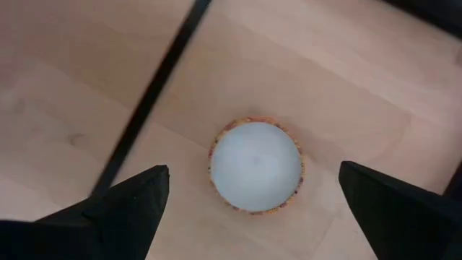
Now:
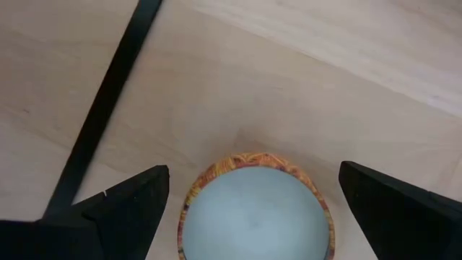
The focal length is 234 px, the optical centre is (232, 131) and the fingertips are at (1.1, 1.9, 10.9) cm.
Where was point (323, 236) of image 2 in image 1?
[296, 170]
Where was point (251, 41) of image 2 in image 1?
[266, 44]
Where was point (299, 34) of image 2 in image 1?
[299, 41]
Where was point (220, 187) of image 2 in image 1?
[238, 134]
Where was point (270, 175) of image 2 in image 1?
[269, 128]
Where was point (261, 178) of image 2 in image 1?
[264, 130]
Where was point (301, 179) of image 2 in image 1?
[288, 133]
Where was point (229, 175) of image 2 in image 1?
[245, 126]
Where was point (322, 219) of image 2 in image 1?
[297, 159]
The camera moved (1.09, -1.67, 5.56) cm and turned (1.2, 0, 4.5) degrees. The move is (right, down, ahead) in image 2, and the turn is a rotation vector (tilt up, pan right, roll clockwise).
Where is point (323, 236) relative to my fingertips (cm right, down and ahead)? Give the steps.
In image 1: (296, 170)
Lens distortion: small
Without the rotation = (296, 170) rotated by (-1.2, 0, -4.5) degrees = (299, 170)
Parallax in y = 170 - 236 = -66 px
Pixels from centre = 170 - 131 = 39 px
Depth = (focal length * move down - pixels from centre * move ahead) / parallax = (234 * (-1.67) - 39 * 5.56) / (-66) = (-390.78 - 216.84) / (-66) = -607.62 / (-66) = 9.2 cm
Right of the camera = (x - centre x) * depth / focal length = (323 - 232) * 9.2 / 234 = 3.6 cm
Down from the camera = (y - centre y) * depth / focal length = (236 - 131) * 9.2 / 234 = 4.1 cm
Offset = (right, down, depth) - fingertips = (3.6, 4.1, 9.2) - (1.1, 1.9, 10.9) = (2.5, 2.2, -1.7) cm
Would the fingertips close on that exact spot? maybe
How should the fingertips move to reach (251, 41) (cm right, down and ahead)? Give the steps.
In image 1: (266, 44)
Lens distortion: small
Without the rotation = (266, 44) rotated by (-1.2, 0, -4.5) degrees = (259, 47)
Parallax in x = 259 - 251 = 8 px, too small to triangulate
Depth by eye: about 12.7 cm
Right of the camera = (x - centre x) * depth / focal length = (251 - 232) * 12.7 / 234 = 1.0 cm
Down from the camera = (y - centre y) * depth / focal length = (41 - 131) * 12.7 / 234 = -4.9 cm
Offset = (right, down, depth) - fingertips = (1.0, -4.9, 12.7) - (1.1, 1.9, 10.9) = (-0.1, -6.8, 1.8) cm
Would the fingertips close on that exact spot? no
